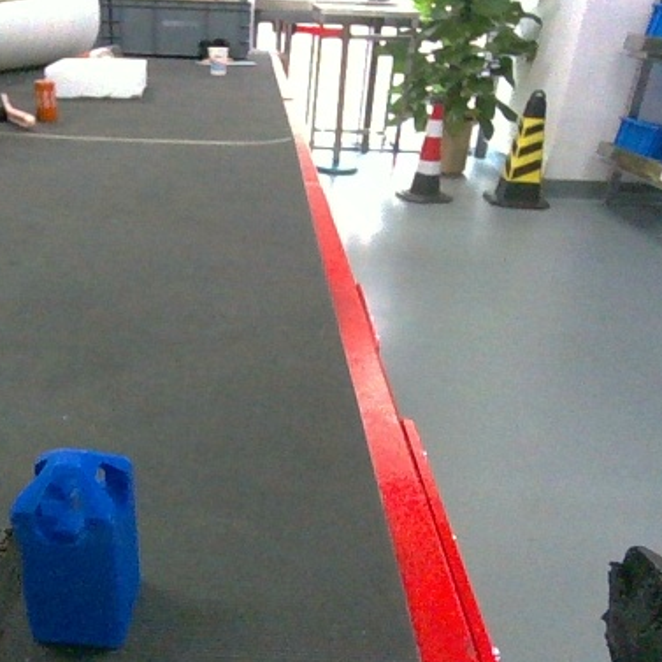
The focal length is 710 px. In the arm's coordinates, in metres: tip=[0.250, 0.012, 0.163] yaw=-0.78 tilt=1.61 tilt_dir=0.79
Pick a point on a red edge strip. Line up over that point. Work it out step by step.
Red edge strip: pixel (432, 575)
Going straight down, the gripper lands: below the picture
Error right in the picture ≈ 0.102 m
Error up in the picture ≈ 0.212 m
Picture right, in the arm's axes = (cos(yaw), sin(yaw)) = (cos(-0.78), sin(-0.78)) = (0.711, -0.703)
Picture up, in the arm's axes = (-sin(yaw), cos(yaw)) = (0.703, 0.711)
Move = error right × picture right + error up × picture up = 0.102 × (0.711, -0.703) + 0.212 × (0.703, 0.711) = (0.222, 0.079) m
Target = tip + move = (0.250, 0.012) + (0.222, 0.079) = (0.472, 0.091) m
Distance to move = √(0.222² + 0.079²) = 0.236 m
Already lined up (within 0.02 m)? 0.236 ≥ 0.02, so no
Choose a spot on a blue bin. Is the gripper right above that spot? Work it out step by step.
Blue bin: pixel (74, 515)
Going straight down, the gripper lands: below the picture
Error right in the picture ≈ -0.076 m
Error up in the picture ≈ 0.157 m
Picture right, in the arm's axes = (cos(yaw), sin(yaw)) = (cos(-0.78), sin(-0.78)) = (0.711, -0.703)
Picture up, in the arm's axes = (-sin(yaw), cos(yaw)) = (0.703, 0.711)
Move = error right × picture right + error up × picture up = -0.076 × (0.711, -0.703) + 0.157 × (0.703, 0.711) = (0.056, 0.165) m
Target = tip + move = (0.250, 0.012) + (0.056, 0.165) = (0.306, 0.177) m
Distance to move = √(0.056² + 0.165²) = 0.174 m
Lined up (within 0.02 m)? 0.174 ≥ 0.02, so no
